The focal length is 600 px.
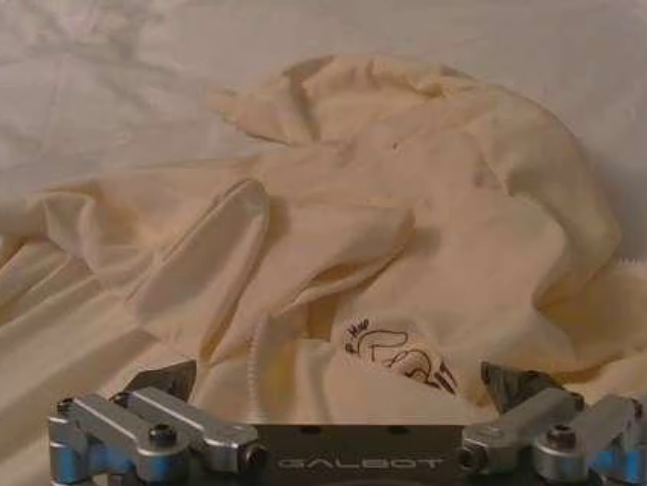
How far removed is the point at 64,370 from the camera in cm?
37.8

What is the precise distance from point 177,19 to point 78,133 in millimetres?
244

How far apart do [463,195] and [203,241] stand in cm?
17.0

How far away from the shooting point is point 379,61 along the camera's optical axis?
0.523 m

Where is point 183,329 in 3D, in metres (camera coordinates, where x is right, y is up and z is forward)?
(-0.088, -0.054, 0.371)

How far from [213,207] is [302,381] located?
14.6cm

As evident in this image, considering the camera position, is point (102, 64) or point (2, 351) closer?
point (2, 351)

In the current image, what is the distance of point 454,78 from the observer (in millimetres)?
456

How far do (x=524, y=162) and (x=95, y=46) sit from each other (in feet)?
2.027

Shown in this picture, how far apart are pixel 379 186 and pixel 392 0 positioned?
34.4 cm

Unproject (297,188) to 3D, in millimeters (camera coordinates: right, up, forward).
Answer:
(-20, 42, 460)

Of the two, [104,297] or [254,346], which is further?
[104,297]

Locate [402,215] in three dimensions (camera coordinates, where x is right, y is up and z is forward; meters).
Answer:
(0.050, 0.017, 0.379)

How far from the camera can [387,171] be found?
43.5cm

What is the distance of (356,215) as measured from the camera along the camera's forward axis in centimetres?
38.6

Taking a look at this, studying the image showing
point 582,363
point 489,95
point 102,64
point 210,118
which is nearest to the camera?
point 582,363

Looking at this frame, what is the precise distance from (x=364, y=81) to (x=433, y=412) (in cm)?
34.2

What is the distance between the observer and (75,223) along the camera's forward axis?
0.476 meters

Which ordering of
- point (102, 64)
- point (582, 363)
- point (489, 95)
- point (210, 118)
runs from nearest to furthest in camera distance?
point (582, 363), point (489, 95), point (210, 118), point (102, 64)

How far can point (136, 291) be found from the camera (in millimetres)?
398

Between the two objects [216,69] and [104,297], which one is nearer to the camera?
[104,297]

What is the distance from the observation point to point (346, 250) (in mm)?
366

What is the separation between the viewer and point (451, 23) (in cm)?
60.6
